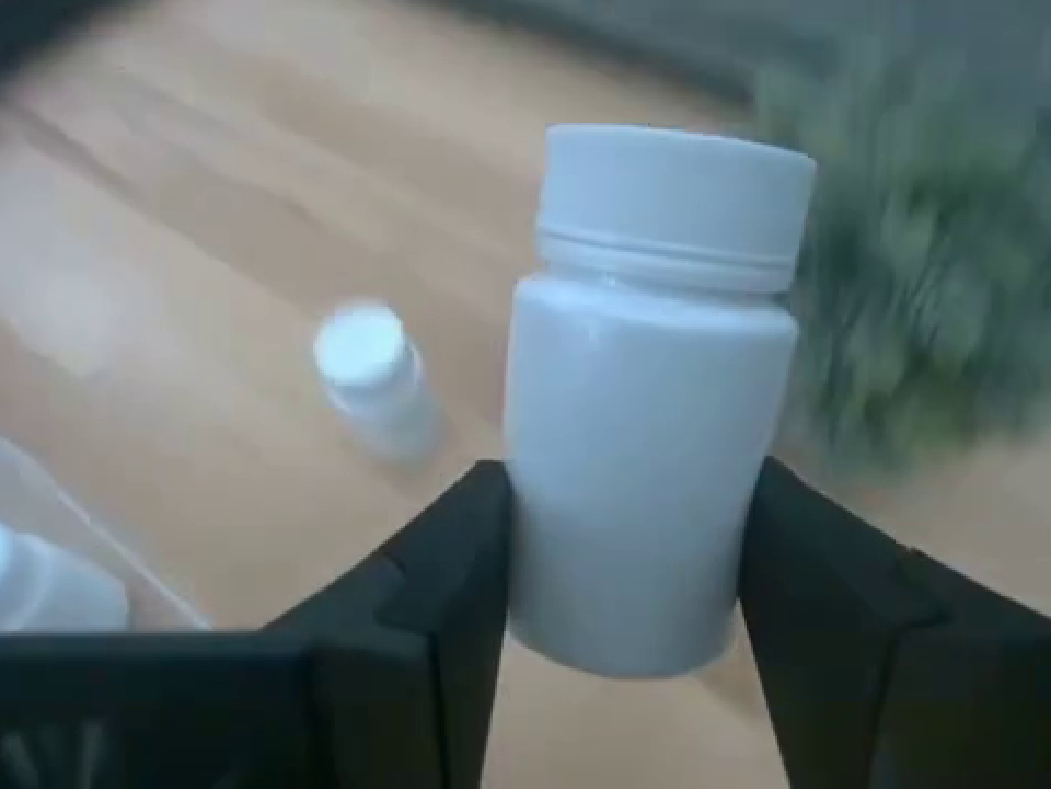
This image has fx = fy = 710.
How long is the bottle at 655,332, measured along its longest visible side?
Around 2.7 inches.

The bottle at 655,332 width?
Around 1.4 inches.

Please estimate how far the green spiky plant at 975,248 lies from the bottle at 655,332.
Around 6.6 inches.

